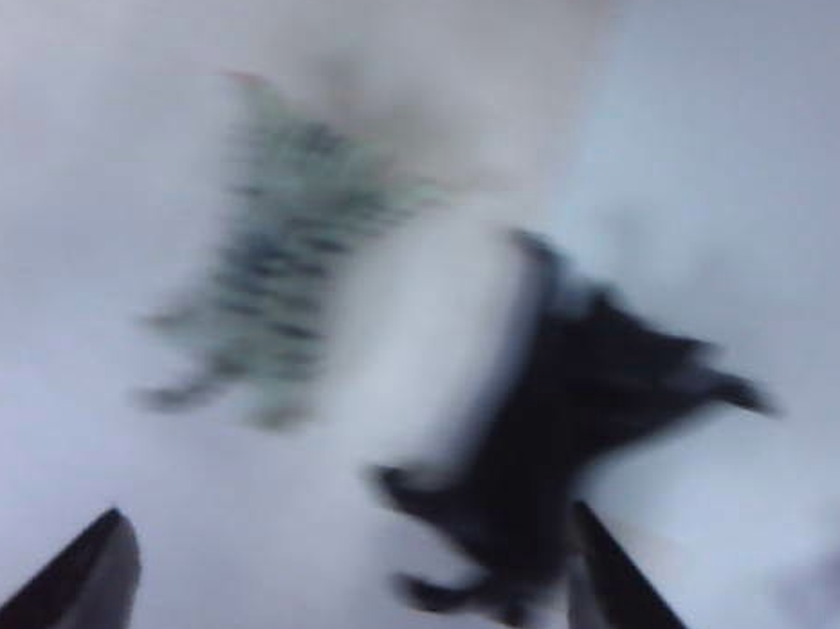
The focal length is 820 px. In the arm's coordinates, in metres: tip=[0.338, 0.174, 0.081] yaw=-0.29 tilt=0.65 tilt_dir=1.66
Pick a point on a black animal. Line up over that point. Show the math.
Black animal: pixel (566, 431)
Spot straight below the gripper: (457, 432)
Gap right in the picture ≈ 0.018 m
Gap up in the picture ≈ 0.002 m
Picture right, in the arm's axes = (cos(yaw), sin(yaw)) = (cos(-0.29), sin(-0.29)) = (0.958, -0.286)
Picture up, in the arm's axes = (-sin(yaw), cos(yaw)) = (0.286, 0.958)
Move = gap right * picture right + gap up * picture up = 0.018 * (0.958, -0.286) + 0.002 * (0.286, 0.958) = (0.018, -0.003) m
Target = tip + move = (0.338, 0.174) + (0.018, -0.003) = (0.356, 0.171) m
Length of the move = sqrt(0.018^2 + (-0.003)^2) = 0.018 m
Lined up before moving (within 0.02 m)? 0.018 < 0.02, so yes
